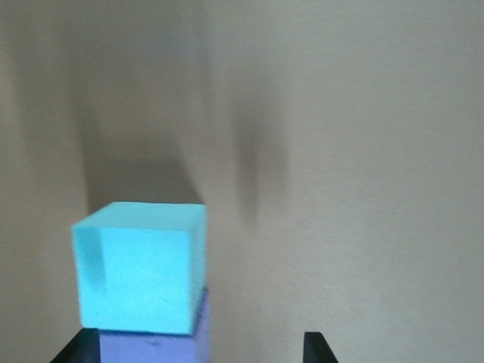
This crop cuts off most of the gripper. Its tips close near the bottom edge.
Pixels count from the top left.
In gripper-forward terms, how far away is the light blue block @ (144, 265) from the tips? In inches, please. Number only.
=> 0.5
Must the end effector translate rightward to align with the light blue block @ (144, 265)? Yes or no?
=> No
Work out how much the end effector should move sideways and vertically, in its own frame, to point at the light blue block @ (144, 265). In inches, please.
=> 1.2 to the left, 1.5 up
